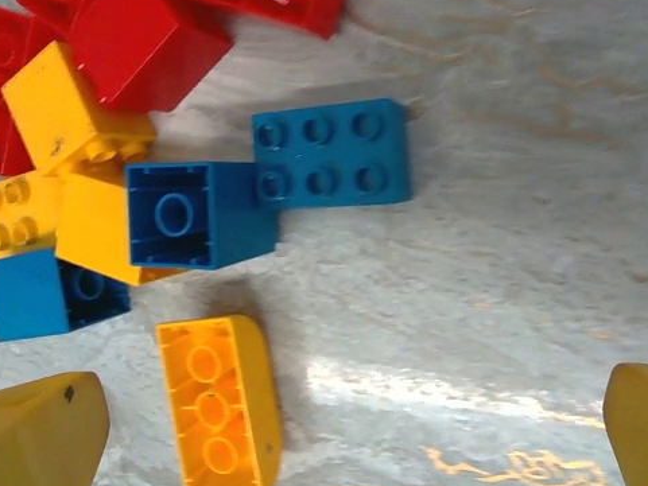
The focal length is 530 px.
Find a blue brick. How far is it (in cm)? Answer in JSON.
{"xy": [42, 295], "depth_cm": 19.1}
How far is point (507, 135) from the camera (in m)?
0.163
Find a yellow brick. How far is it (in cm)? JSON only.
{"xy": [69, 131], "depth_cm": 18.3}
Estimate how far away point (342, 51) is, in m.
0.181
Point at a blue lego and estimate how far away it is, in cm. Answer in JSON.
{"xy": [197, 216], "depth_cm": 15.6}
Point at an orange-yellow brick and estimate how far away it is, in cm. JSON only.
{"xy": [216, 357], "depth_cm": 17.8}
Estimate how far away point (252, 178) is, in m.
0.169
